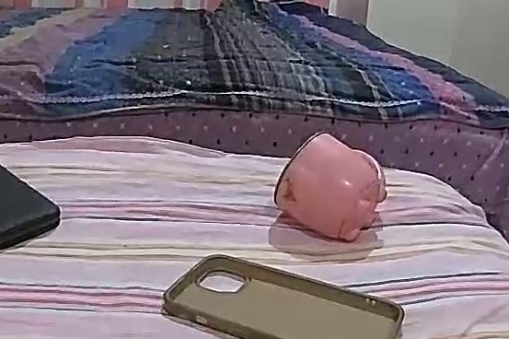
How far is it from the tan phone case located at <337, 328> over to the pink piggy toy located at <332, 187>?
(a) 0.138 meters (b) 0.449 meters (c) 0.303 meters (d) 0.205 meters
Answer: (a)
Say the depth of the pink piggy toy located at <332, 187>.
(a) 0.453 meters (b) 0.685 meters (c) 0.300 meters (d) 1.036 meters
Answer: (a)
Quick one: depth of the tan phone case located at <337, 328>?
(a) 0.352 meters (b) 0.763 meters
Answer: (a)
